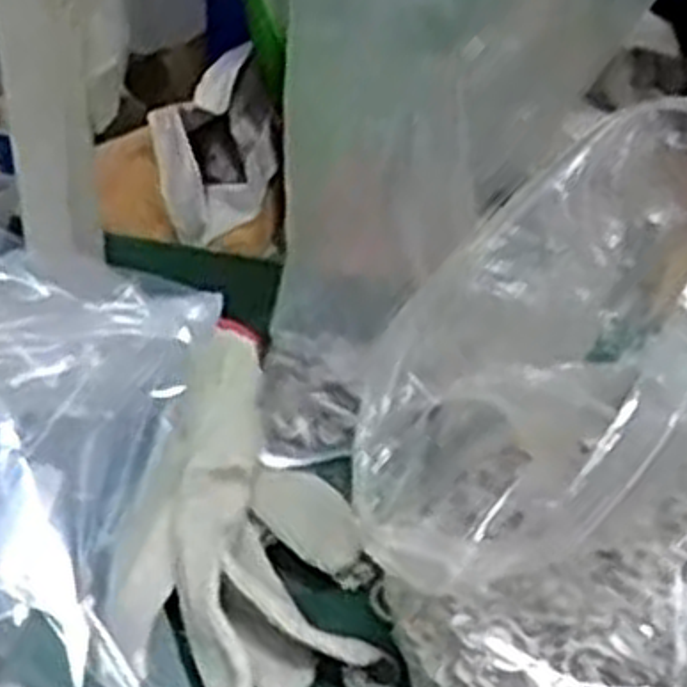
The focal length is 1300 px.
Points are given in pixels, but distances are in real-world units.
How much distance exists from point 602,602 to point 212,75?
1.253 meters

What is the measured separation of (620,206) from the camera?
457 mm

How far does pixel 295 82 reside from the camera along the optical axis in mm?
546

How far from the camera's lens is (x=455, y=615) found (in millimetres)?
453

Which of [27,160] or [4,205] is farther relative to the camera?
[4,205]

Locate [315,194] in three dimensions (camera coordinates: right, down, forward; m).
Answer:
(-0.013, -0.066, 0.576)

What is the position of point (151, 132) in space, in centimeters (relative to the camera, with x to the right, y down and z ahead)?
(-23.0, -25.3, 154.9)

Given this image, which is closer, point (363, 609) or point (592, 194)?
point (592, 194)

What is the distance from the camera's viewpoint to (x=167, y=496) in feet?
1.787

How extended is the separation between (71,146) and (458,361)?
248mm

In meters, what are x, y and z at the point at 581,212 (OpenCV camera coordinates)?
(0.082, -0.045, 0.454)

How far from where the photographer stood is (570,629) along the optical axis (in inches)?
17.66

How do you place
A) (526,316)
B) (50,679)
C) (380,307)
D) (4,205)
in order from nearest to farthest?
(526,316) < (50,679) < (380,307) < (4,205)

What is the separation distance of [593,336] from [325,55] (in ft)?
0.523

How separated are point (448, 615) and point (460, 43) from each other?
22.2 cm

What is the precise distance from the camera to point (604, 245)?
45.6cm

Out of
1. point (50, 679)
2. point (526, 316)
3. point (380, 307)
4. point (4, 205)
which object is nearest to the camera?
point (526, 316)

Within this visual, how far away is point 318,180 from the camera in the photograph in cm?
56.9

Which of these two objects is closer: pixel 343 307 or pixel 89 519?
pixel 89 519

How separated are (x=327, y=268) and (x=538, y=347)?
16.7cm

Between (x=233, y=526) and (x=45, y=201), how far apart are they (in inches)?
7.86

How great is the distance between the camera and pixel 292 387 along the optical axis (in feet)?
2.050

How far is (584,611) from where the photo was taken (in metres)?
0.451
